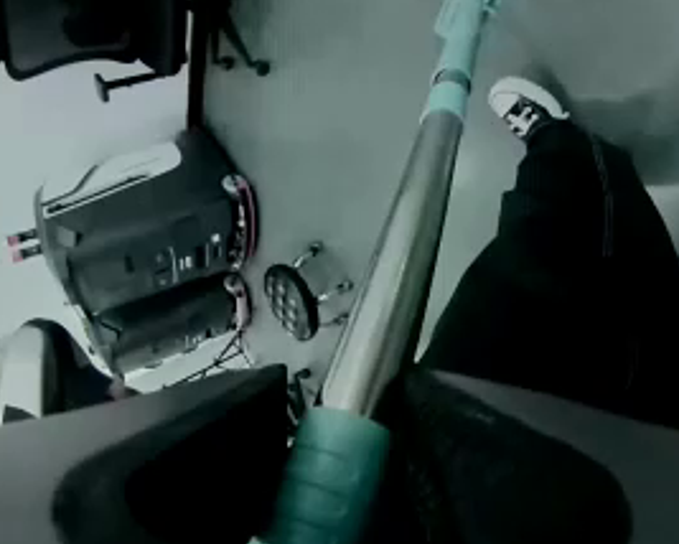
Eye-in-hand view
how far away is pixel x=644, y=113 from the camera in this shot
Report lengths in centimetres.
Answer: 54.0 centimetres.
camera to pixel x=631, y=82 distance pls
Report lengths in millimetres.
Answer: 531 millimetres.
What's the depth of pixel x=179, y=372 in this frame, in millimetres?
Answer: 3050 millimetres.
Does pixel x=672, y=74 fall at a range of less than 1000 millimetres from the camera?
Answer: Yep.
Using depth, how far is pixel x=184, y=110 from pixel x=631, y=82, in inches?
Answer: 85.9 inches.
